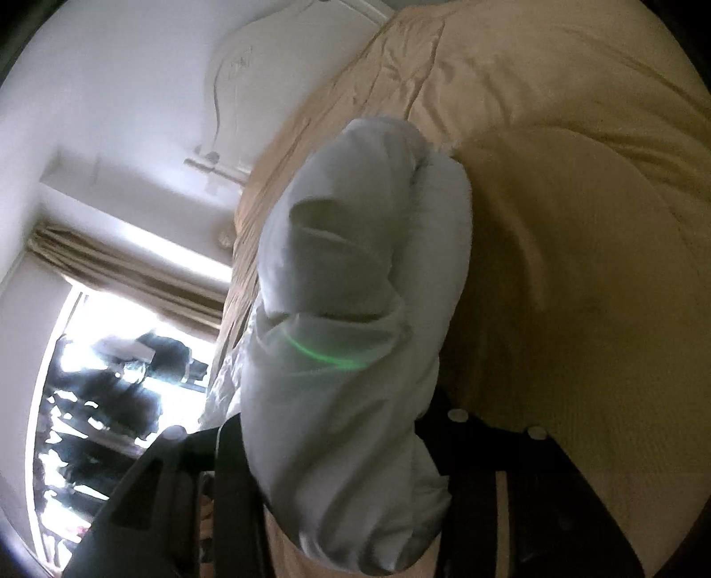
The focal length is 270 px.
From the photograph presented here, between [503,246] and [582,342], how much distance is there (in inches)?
3.50

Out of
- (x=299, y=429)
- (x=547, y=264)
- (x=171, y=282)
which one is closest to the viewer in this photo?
(x=299, y=429)

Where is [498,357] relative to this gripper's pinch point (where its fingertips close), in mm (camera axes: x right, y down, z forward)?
(91, 2, 25)

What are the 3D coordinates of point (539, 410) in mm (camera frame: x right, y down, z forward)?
(112, 68, 127)

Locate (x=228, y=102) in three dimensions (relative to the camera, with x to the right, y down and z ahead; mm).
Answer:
(-693, -1082, 1131)

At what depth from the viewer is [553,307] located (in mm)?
142

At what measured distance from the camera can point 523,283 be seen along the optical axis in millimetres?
159

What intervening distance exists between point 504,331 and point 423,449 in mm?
121

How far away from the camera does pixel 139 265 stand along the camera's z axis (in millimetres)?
1751

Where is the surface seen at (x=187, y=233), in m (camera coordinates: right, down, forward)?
(-1.295, -0.495, 1.837)

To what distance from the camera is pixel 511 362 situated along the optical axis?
148 millimetres

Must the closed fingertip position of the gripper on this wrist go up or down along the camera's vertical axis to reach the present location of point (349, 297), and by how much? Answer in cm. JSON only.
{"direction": "up", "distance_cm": 3.6}

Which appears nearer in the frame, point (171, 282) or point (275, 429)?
point (275, 429)

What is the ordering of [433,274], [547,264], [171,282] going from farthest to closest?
[171,282]
[547,264]
[433,274]

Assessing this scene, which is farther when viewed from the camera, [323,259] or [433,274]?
[433,274]

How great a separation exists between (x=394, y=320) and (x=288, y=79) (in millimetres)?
1548

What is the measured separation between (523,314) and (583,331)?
45 millimetres

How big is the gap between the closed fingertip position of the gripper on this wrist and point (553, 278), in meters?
0.141

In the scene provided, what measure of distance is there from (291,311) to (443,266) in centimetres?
6.2

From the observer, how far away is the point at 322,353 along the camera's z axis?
7.0cm

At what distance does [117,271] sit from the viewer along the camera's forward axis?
1604mm

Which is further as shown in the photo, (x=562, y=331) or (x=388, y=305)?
(x=562, y=331)

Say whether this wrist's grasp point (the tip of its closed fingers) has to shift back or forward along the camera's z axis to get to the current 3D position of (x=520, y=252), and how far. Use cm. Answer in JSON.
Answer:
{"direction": "forward", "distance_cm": 3.4}

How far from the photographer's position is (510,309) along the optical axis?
0.532 ft

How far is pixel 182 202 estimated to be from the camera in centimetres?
181.0

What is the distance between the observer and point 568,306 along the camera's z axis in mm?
134

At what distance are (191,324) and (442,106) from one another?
222.0 cm
